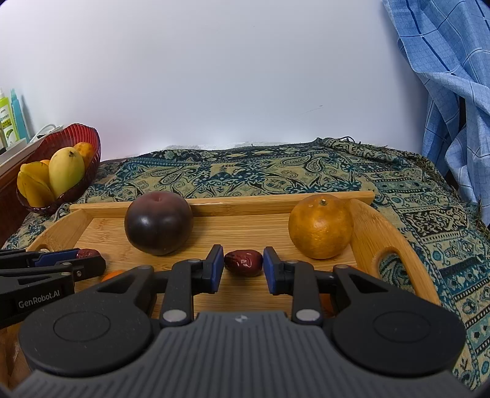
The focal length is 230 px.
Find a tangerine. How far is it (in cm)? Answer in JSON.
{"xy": [320, 227], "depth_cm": 15.7}
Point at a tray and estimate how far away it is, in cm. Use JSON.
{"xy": [260, 205], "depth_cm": 22.8}
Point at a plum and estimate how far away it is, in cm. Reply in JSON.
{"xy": [158, 223], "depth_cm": 18.0}
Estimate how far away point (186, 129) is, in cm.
50.9
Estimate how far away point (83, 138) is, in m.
0.39
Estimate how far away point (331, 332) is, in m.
0.05
